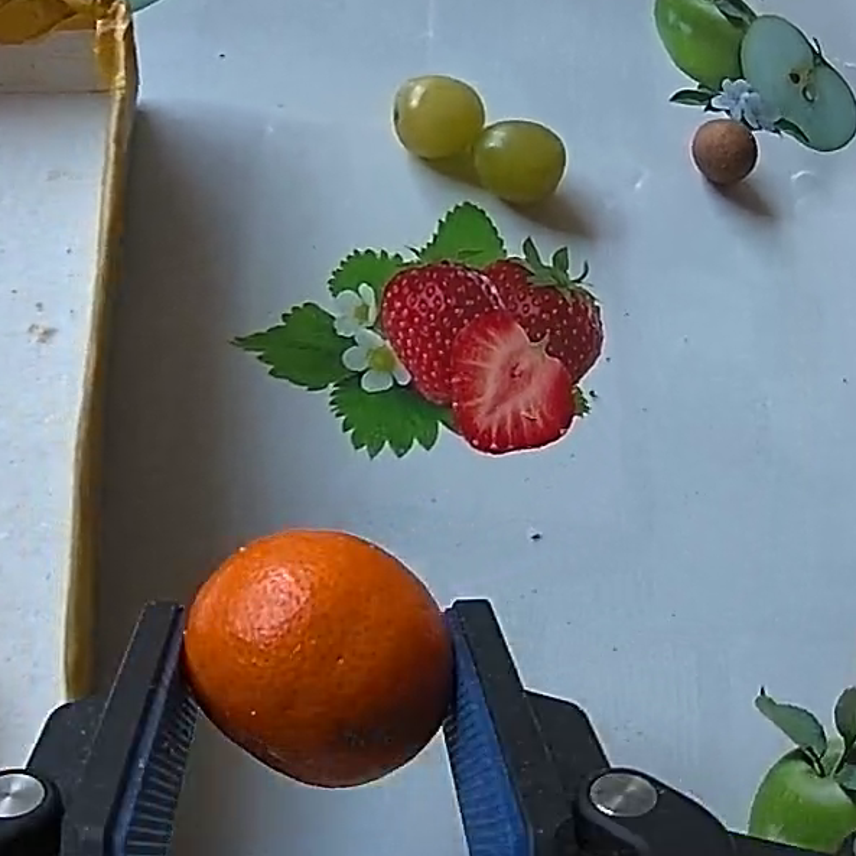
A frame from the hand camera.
- With focus locked on the orange at <316, 679>, does the grapes at <491, 147> sit in front of the focus or behind the focus?
= behind the focus
- Which way does the orange at <316, 679> slide in the picture if it's pulled away from the grapes at <491, 147>, left or right?
= left
- If a grayscale depth render shows close things white and distant things black, which would be whiter, the grapes at <491, 147> or the orange at <316, 679>?
= the orange
- If a sideways scanning beam hits the orange at <316, 679> after the grapes at <491, 147>, is it travelling toward the right or left?
= left
